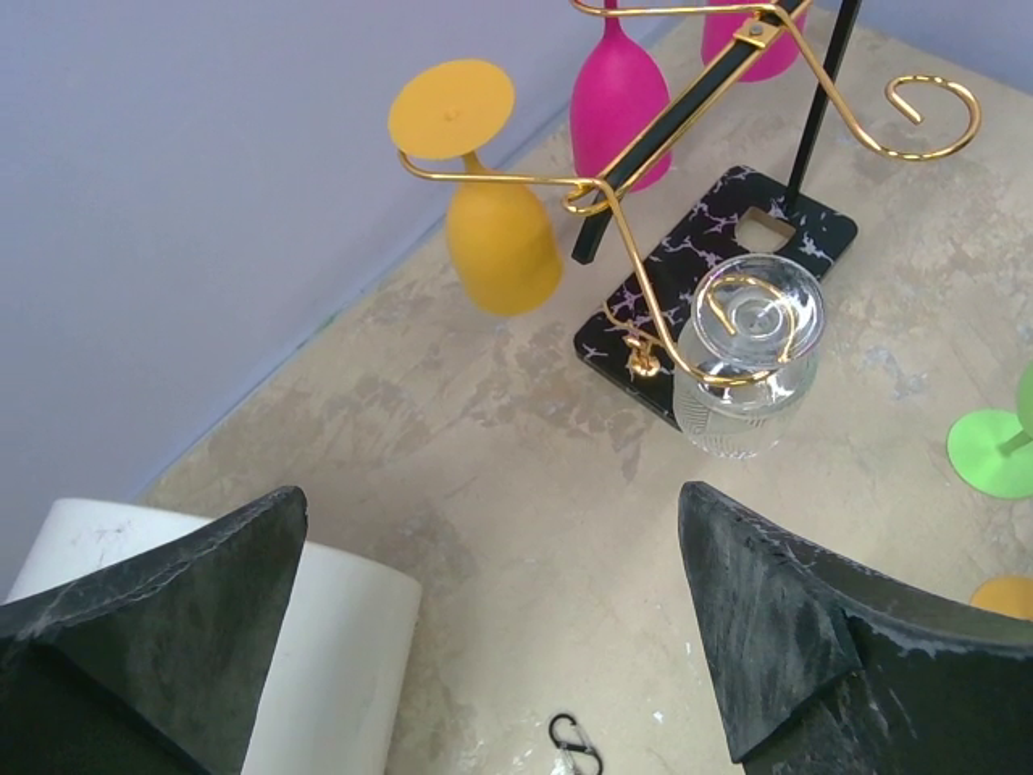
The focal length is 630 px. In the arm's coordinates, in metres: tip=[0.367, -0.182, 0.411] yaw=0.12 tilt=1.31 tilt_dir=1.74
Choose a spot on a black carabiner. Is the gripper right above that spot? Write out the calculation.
Black carabiner: pixel (583, 746)
Spot straight below the gripper: (603, 646)
Offset right in the image ~ -0.018 m
Offset up in the image ~ -0.069 m
Image right, in the arm's axes = (cos(yaw), sin(yaw)) = (cos(0.12), sin(0.12)) = (0.993, 0.120)
Image up, in the arm's axes = (-sin(yaw), cos(yaw)) = (-0.120, 0.993)
Move = offset right * image right + offset up * image up = -0.018 * (0.993, 0.120) + (-0.069) * (-0.120, 0.993) = (-0.010, -0.071) m
New position = tip + move = (0.367, -0.182) + (-0.010, -0.071) = (0.357, -0.253) m
Length of the move = sqrt((-0.010)**2 + (-0.071)**2) = 0.072 m
Lined up (within 0.02 m)? 0.072 >= 0.02, so no
